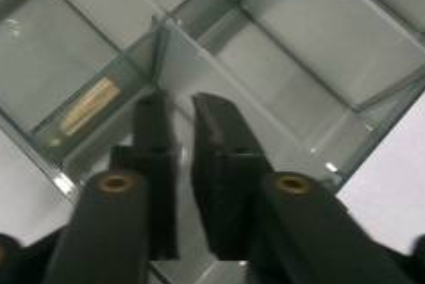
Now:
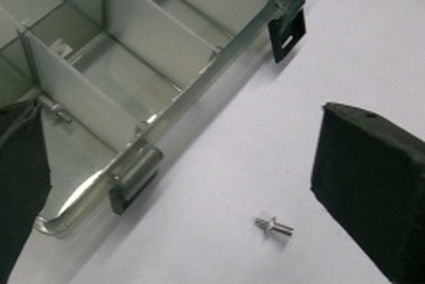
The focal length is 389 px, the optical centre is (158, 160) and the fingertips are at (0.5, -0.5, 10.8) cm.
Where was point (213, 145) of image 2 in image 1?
[374, 174]
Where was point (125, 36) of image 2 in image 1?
[267, 14]
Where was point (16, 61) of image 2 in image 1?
[138, 55]
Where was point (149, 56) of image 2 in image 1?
[295, 43]
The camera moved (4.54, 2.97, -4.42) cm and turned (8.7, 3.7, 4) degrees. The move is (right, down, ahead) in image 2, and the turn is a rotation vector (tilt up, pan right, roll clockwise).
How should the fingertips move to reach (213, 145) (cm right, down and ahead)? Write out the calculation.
Match in image 1: (374, 174)
Lens distortion: small
Without the rotation = (374, 174) rotated by (-8.7, -3.7, -4) degrees = (347, 218)
Parallax in x = 347 - 213 = 134 px
Pixels from centre = 347 - 158 = 189 px
Depth = (focal length · move right - pixels from centre · move ahead) / parallax = (389 · 4.54 - 189 · (-4.42)) / 134 = (1766.06 - (-835.38)) / 134 = 2601.44 / 134 = 19.4 cm
Right of the camera = (x - centre x) · depth / focal length = (213 - 158) · 19.4 / 389 = 2.7 cm
Down from the camera = (y - centre y) · depth / focal length = (145 - 160) · 19.4 / 389 = -0.7 cm
Offset = (right, down, depth) - fingertips = (2.7, -0.7, 19.4) - (0.5, -0.5, 10.8) = (2.2, -0.2, 8.6) cm
If I closed now, would that point be between the fingertips? no
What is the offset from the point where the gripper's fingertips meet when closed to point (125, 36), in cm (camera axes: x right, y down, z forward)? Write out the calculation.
Match in image 1: (267, 14)
Lens distortion: small
Without the rotation = (267, 14) rotated by (-8.7, -3.7, -4) degrees = (228, 74)
Parallax in x = 228 - 125 = 103 px
Pixels from centre = 228 - 158 = 70 px
Depth = (focal length · move right - pixels from centre · move ahead) / parallax = (389 · 4.54 - 70 · (-4.42)) / 103 = (1766.06 - (-309.4)) / 103 = 2075.46 / 103 = 20.2 cm
Right of the camera = (x - centre x) · depth / focal length = (125 - 158) · 20.2 / 389 = -1.7 cm
Down from the camera = (y - centre y) · depth / focal length = (36 - 160) · 20.2 / 389 = -6.4 cm
Offset = (right, down, depth) - fingertips = (-1.7, -6.4, 20.2) - (0.5, -0.5, 10.8) = (-2.2, -5.9, 9.4) cm
If I closed now, would that point be between the fingertips? no
